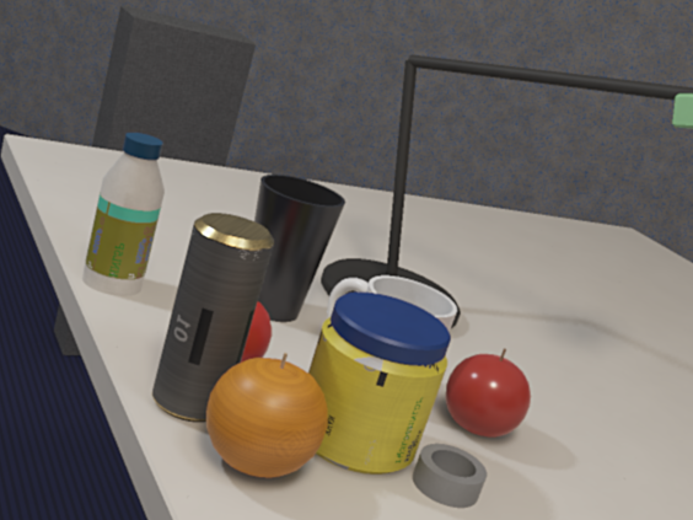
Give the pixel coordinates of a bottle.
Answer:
(125, 219)

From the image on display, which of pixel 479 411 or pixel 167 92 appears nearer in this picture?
pixel 479 411

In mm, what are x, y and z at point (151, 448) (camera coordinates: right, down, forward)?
(-122, 117, 588)

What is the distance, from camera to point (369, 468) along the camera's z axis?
2.044ft

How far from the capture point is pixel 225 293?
595mm

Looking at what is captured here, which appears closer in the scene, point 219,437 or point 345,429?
point 219,437

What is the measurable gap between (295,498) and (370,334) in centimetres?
11.1

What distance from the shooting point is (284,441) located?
559 mm

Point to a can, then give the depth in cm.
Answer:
(210,311), 59.9 cm

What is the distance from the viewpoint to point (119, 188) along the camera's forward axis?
0.749 m

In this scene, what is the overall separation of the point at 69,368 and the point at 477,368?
6.627 feet

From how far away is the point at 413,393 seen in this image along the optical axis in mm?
610

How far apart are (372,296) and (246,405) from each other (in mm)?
141

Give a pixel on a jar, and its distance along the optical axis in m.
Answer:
(377, 380), 0.601 m

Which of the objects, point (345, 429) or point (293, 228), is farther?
point (293, 228)

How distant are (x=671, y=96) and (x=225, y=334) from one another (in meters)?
0.407

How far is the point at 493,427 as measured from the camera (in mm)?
706

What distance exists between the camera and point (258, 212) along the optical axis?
800 mm

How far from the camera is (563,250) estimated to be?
52.97 inches

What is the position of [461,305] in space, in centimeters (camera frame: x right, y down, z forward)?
(12.2, 4.8, 100.0)
